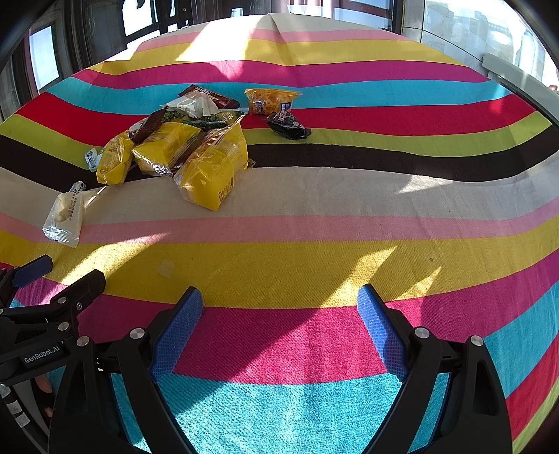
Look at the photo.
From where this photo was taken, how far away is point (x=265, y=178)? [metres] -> 0.183 m
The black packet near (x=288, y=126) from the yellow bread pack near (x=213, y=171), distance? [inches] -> 4.6 in
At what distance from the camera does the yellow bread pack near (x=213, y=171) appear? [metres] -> 0.139 m
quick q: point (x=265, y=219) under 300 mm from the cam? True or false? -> True
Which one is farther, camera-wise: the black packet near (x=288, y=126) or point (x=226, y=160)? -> The black packet near (x=288, y=126)
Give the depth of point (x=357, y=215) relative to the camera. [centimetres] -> 15.6 cm
